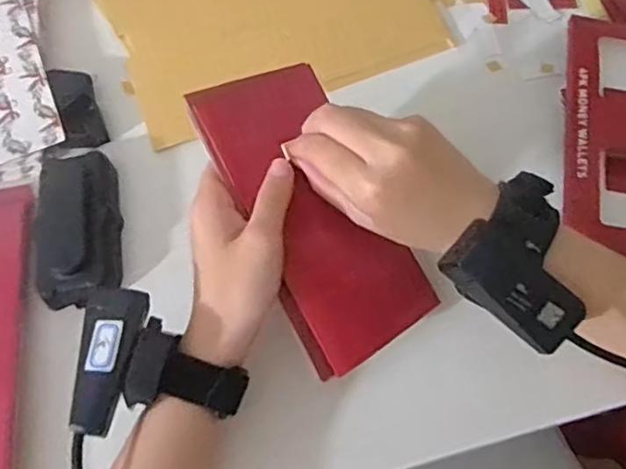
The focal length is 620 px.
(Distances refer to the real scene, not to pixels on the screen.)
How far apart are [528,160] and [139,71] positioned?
0.311 m

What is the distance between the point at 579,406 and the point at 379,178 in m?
0.187

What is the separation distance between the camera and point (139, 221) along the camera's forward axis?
446 millimetres

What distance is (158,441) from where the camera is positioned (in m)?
0.327

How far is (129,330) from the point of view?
31.6cm

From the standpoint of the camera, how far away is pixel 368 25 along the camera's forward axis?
529mm

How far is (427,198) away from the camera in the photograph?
31.6 centimetres

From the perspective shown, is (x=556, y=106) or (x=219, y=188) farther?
(x=556, y=106)

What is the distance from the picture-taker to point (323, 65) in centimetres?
51.5

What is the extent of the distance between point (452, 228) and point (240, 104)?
14.5 cm

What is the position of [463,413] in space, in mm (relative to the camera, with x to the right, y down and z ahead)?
(93, 108, 386)

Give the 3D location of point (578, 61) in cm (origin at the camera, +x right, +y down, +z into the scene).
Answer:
(20.5, -13.4, 45.9)

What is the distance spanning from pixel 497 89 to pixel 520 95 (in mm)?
18

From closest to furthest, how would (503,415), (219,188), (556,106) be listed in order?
1. (219,188)
2. (503,415)
3. (556,106)

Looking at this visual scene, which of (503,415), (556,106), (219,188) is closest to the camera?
(219,188)

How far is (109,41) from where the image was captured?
518 mm

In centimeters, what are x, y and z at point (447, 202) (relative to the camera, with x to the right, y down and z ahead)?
(7.1, -1.7, 32.1)

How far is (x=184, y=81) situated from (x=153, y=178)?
0.091 metres

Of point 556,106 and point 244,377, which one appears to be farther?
point 556,106

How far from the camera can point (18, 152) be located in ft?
1.462

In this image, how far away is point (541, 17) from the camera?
51.3 cm

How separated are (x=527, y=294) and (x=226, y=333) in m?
0.151
